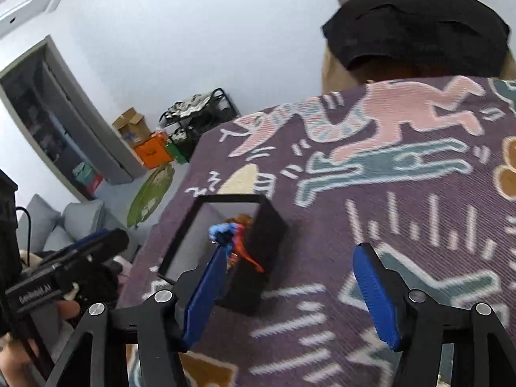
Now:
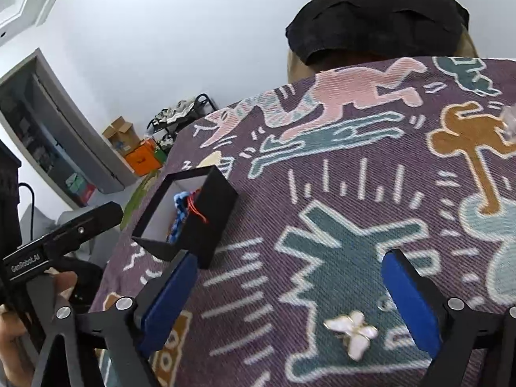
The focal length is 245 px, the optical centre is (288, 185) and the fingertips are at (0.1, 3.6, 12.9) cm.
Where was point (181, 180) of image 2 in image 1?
[215, 203]
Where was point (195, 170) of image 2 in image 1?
[237, 194]
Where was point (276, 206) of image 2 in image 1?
[336, 246]
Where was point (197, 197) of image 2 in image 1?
[242, 232]
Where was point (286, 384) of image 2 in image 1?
out of view
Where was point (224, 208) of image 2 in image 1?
[272, 243]
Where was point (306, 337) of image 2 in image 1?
out of view
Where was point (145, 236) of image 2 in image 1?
[172, 272]
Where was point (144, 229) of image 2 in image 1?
[170, 263]
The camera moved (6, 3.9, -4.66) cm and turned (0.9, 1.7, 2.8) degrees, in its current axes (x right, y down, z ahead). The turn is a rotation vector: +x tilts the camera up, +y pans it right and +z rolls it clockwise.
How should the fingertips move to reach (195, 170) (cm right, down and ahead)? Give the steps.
Match in image 1: (237, 194)
Lens distortion: too large to triangulate
Estimated depth ~ 31.2 cm
Right of the camera ~ -12.4 cm
Down from the camera ~ -2.1 cm
From the fingertips = (right, down, depth) - fingertips = (-12.4, -2.1, 31.2) - (0.1, 3.6, 12.9) = (-12.5, -5.7, 18.3) cm
If I closed now, would that point be between the fingertips? no
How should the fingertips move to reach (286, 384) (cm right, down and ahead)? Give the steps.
Match in image 1: out of view, so can't triangulate
Estimated depth ~ 14.8 cm
Right of the camera ~ -0.2 cm
Down from the camera ~ 15.8 cm
From the fingertips = (right, down, depth) - fingertips = (-0.2, 15.8, 14.8) - (0.1, 3.6, 12.9) = (-0.3, 12.2, 1.9) cm
If I closed now, would that point be between the fingertips? no
